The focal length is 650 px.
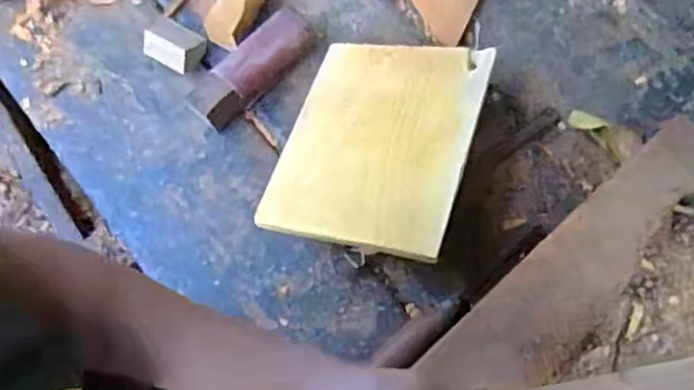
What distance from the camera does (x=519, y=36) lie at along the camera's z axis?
0.771 metres

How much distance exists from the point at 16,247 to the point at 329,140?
362 millimetres

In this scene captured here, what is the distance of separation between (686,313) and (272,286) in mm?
389

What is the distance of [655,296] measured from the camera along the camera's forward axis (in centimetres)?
51.5

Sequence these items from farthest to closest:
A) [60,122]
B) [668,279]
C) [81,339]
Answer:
[60,122] > [668,279] > [81,339]

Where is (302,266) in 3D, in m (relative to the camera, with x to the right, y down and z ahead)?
(-0.047, 0.076, 0.685)

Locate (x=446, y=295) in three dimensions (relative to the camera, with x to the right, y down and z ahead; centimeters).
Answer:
(10.2, 10.3, 66.2)

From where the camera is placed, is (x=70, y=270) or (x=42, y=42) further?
(x=42, y=42)

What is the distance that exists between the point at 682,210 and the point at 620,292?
108 millimetres

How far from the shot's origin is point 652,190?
0.522 meters

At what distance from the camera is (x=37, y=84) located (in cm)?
76.0

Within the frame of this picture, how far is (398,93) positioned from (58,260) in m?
0.405

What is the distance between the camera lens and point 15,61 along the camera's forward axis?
2.562 ft

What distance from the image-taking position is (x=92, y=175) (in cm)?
74.2

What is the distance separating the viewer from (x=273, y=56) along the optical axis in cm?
72.1

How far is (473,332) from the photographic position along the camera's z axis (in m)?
0.504

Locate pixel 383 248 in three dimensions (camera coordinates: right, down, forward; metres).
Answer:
(0.034, 0.049, 0.593)

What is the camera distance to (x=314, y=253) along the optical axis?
0.685 m

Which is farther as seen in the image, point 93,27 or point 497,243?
point 93,27

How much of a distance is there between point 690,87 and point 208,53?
1.800 ft

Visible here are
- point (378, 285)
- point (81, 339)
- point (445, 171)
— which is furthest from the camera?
point (378, 285)

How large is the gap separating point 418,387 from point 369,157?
31.4 cm

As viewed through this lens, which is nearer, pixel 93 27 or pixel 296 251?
pixel 296 251
